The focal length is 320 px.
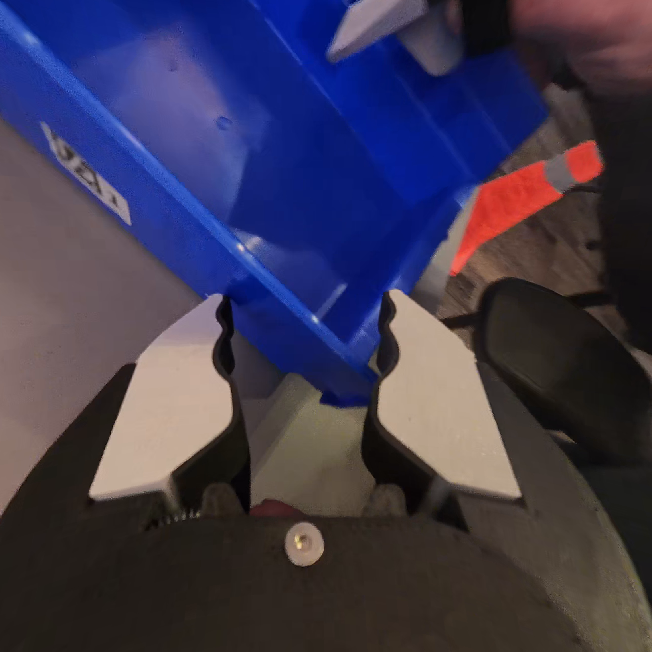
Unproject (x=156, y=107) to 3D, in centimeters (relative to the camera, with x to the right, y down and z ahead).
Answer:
(-9.8, -12.6, 17.7)

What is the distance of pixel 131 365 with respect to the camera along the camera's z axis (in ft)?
0.279

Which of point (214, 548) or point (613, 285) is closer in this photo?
point (214, 548)

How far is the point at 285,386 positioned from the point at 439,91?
0.213 meters

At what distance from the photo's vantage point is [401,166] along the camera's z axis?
0.254 m

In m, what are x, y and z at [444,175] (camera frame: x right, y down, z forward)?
(0.087, -0.112, 0.245)

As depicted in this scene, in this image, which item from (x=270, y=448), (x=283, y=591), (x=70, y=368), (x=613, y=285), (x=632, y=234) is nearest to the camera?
(x=283, y=591)

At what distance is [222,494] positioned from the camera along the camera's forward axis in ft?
0.189

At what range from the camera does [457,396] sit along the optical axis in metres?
0.081

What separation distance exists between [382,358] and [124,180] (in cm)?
10.4

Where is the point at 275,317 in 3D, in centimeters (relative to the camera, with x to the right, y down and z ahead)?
(-2.0, -0.3, 12.3)

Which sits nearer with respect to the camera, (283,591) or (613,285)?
(283,591)

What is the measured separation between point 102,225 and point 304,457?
0.565ft

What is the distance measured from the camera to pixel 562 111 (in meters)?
2.263

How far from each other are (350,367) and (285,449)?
100 mm

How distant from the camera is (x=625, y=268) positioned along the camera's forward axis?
0.240 meters

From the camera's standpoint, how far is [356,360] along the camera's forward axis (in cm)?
11.9

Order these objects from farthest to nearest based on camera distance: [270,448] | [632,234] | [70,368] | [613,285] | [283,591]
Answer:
[613,285]
[632,234]
[270,448]
[70,368]
[283,591]

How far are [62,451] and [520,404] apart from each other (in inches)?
4.02

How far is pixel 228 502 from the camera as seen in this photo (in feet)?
0.186

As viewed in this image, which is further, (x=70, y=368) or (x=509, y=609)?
(x=70, y=368)

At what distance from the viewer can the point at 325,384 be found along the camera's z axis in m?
0.154

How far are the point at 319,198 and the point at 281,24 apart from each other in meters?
0.125
